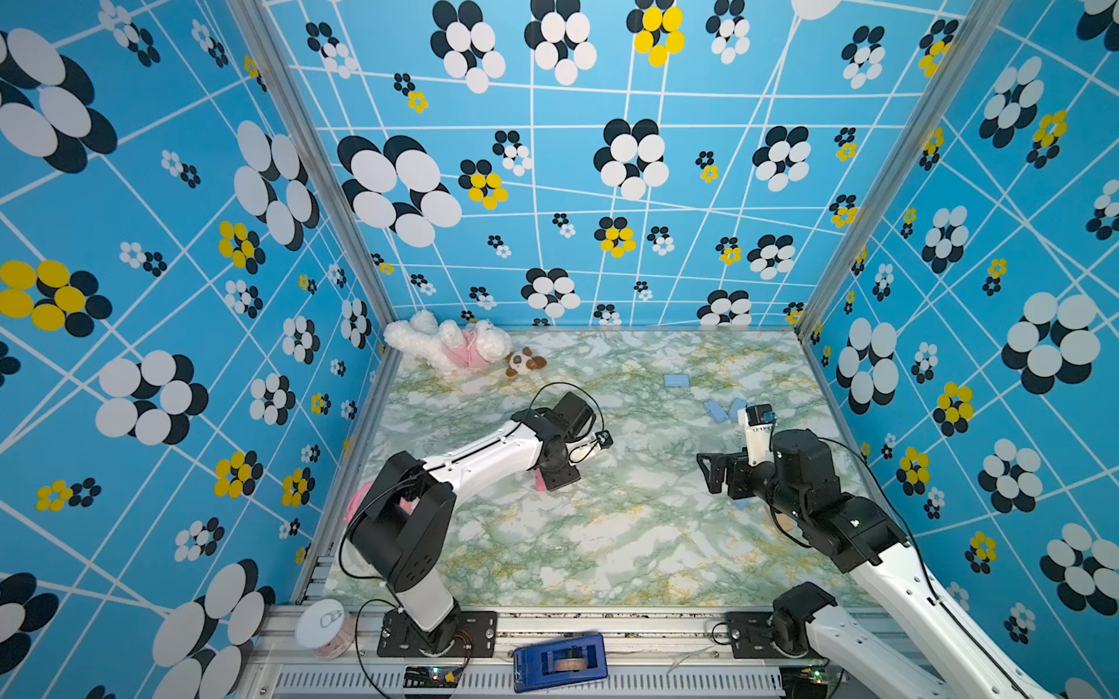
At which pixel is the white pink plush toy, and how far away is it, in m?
(447, 347), 1.036 m
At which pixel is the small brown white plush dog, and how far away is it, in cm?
(522, 362), 111.2 cm
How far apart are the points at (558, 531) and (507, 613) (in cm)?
17.0
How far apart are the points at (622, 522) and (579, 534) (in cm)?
9.2
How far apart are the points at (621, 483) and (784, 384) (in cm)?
51.6
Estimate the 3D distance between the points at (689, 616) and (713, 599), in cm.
5.5
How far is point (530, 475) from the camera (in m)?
0.945
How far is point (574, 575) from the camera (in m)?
0.818
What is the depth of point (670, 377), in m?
1.111
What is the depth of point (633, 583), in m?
0.810
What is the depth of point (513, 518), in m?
0.889
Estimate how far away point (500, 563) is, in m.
0.832
